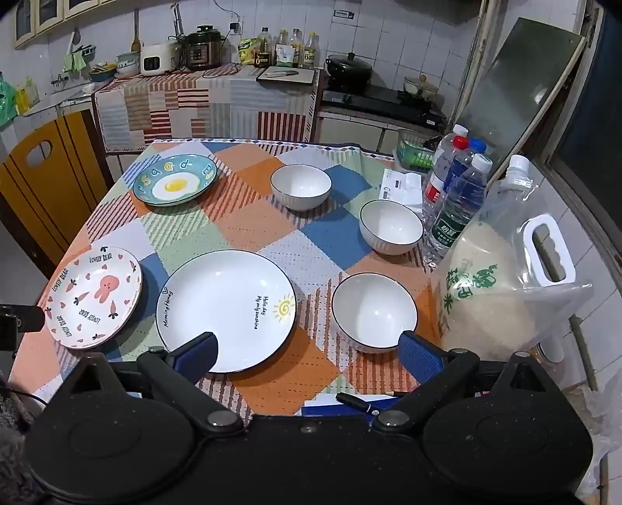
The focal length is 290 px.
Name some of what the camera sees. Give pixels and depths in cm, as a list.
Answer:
- sun plate (226, 309): 42.0 cm

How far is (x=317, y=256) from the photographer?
0.515 metres

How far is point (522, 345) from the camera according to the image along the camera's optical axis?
268mm

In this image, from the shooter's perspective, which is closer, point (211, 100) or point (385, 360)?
point (385, 360)

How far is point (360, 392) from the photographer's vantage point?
365 mm

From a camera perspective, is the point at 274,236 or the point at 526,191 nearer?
the point at 526,191

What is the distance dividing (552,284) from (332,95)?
1.442m

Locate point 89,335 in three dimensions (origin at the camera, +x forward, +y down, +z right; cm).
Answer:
(35.4, 10.3, -34.2)

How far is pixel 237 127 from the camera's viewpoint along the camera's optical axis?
1.418m

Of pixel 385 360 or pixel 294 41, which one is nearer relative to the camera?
pixel 385 360

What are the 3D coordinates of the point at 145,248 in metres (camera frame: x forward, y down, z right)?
(0.489, -0.042, -0.306)

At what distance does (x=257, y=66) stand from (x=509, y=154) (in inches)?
55.92

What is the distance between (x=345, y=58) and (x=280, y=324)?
1.641 meters

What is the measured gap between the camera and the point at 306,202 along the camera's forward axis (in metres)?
0.535

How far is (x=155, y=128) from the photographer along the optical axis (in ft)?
4.554

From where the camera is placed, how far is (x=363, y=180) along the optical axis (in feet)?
2.215

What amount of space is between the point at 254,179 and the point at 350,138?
1022mm

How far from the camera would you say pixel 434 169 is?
53.5 cm
